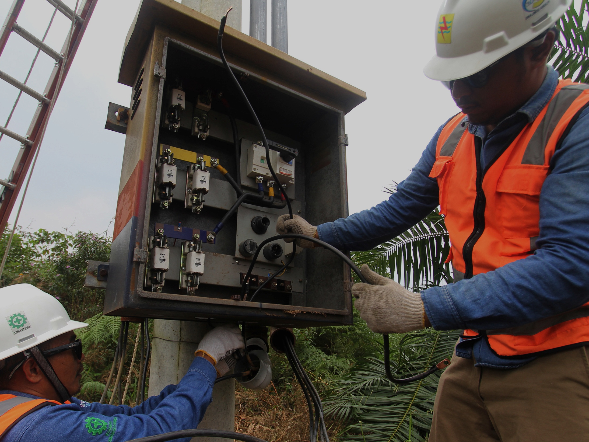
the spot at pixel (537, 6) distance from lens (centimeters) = 93
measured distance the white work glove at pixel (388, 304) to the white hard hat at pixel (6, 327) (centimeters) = 79
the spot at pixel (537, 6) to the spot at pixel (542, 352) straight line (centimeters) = 64
